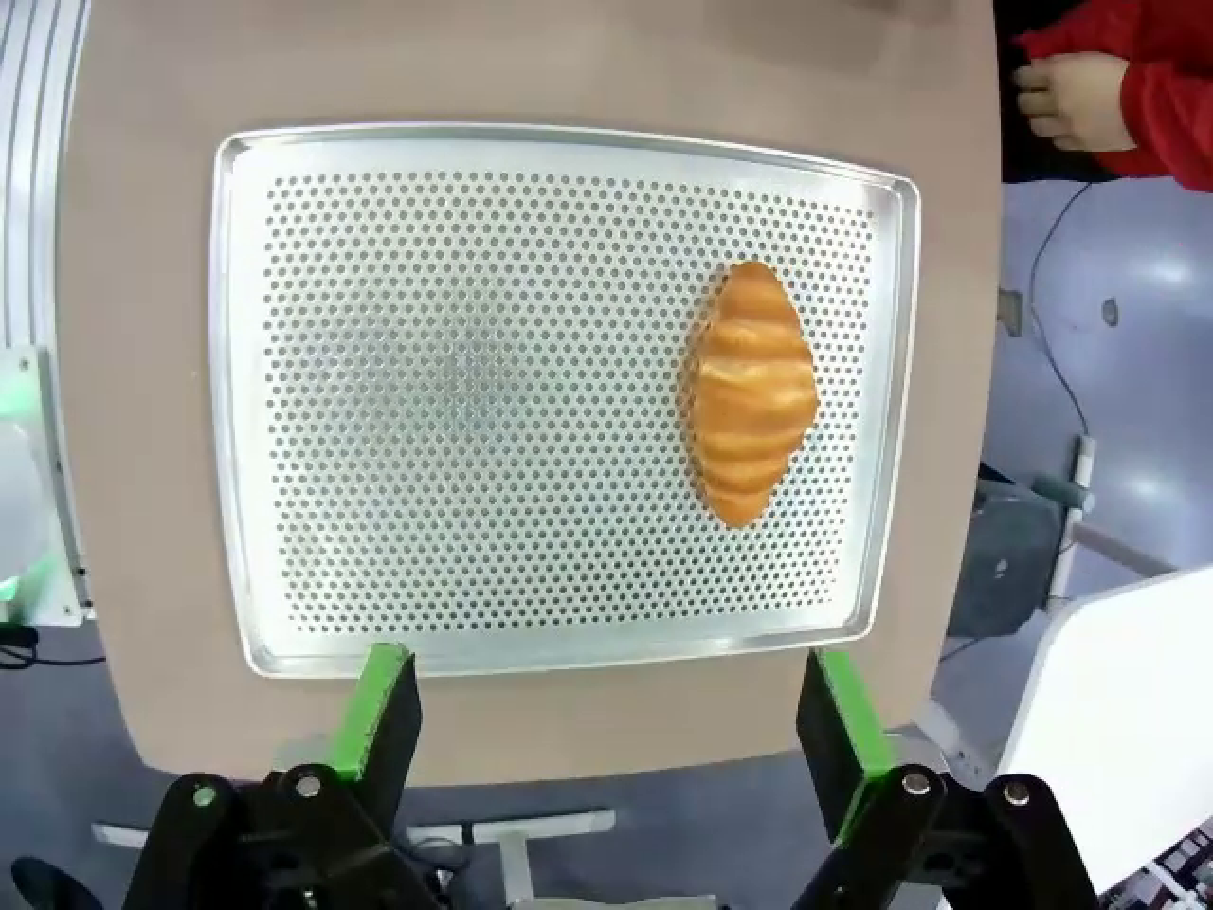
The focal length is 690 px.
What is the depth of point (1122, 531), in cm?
169.5
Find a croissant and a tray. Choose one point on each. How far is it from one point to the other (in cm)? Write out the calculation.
Croissant: pixel (753, 393), depth ≈ 34.5 cm
Tray: pixel (476, 380), depth ≈ 36.1 cm
Offset across the image ≈ 14.4 cm
Depth offset = 36.1 − 34.5 = 1.6 cm
Total distance = √(offset across the image² + depth offset²) = √(14.4² + 1.6²) = 14.5 cm
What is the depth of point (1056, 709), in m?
0.547
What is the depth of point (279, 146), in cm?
30.7
